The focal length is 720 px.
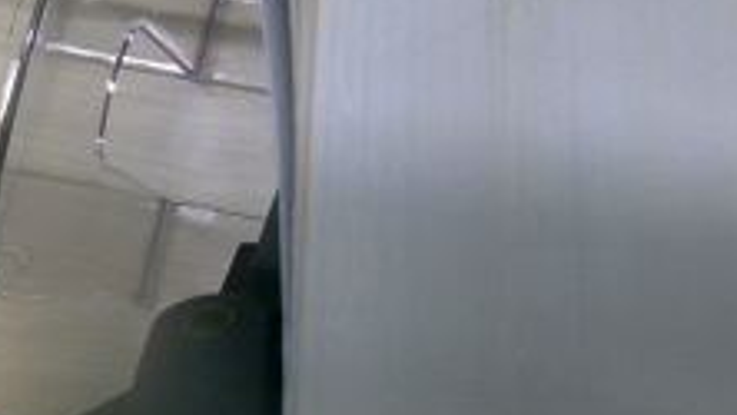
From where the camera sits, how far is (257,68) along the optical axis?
1.046 ft

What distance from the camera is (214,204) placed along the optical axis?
1.024 ft

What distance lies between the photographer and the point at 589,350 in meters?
0.064

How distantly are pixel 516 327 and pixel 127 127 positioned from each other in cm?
28.6

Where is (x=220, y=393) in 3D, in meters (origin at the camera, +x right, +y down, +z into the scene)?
(-0.014, 0.018, 0.072)

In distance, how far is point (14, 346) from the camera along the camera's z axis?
0.310 metres

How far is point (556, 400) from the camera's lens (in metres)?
0.063

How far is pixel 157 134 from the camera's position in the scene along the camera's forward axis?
318mm

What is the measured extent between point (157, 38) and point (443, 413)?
0.295 meters

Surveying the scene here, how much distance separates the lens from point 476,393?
0.211 feet

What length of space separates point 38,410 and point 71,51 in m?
0.155

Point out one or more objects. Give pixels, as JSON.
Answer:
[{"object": "white page block", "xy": [542, 147]}]

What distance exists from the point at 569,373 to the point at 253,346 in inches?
1.31

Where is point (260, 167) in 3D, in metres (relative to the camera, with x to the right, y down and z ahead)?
(-0.046, -0.018, 0.313)

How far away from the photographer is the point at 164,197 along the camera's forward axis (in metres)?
0.314
